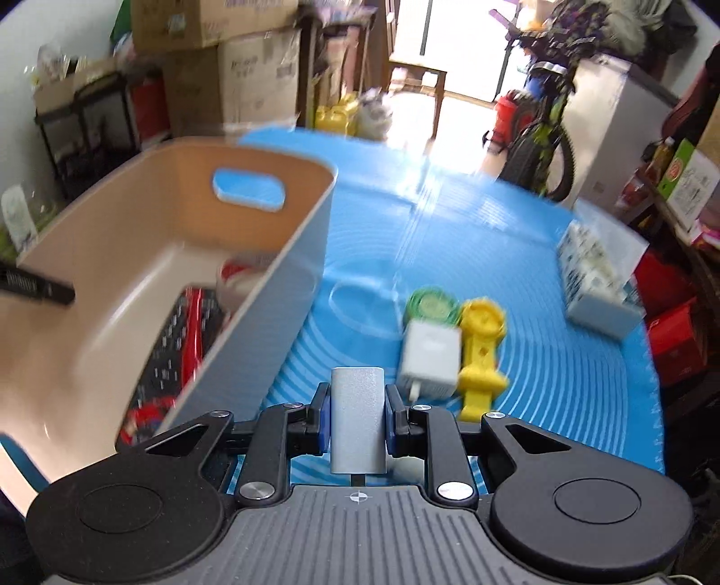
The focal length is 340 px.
Drawing a vertical line through the tissue pack, how many of the green round lid and the tissue pack lie strictly to its right in the picture: one or none?

none

If the photo is trimmed a little at a time from the top, which of the green round lid or the silver rectangular block near 358,419 gets cut off first?

the green round lid

If the image were wrongly displayed as its mirror image, which way would one look from the tissue pack to find the silver rectangular block near 358,419, left or right?

right

Suppose a cable pulls the silver rectangular block near 358,419 and the white charger plug toward the lens at the same speed. Does the white charger plug arrive first?

no

Of the green round lid and the silver rectangular block near 358,419, is the green round lid the one that isn't nearer the camera?

yes

